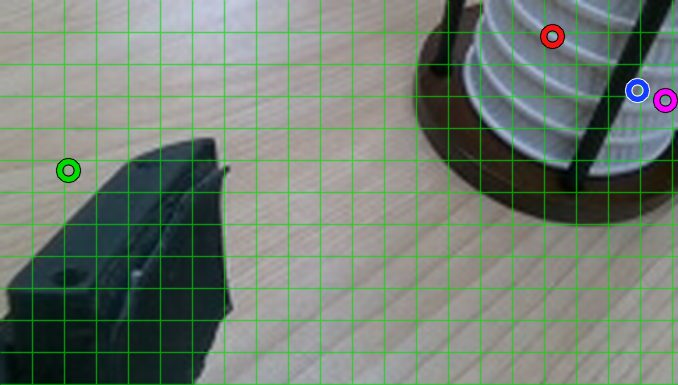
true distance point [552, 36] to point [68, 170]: 15.0 cm.
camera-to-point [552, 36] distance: 21.5 cm.
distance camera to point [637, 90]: 21.8 cm.
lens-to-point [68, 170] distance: 23.8 cm.
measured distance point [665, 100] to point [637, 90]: 1.4 cm.
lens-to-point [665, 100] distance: 22.6 cm.
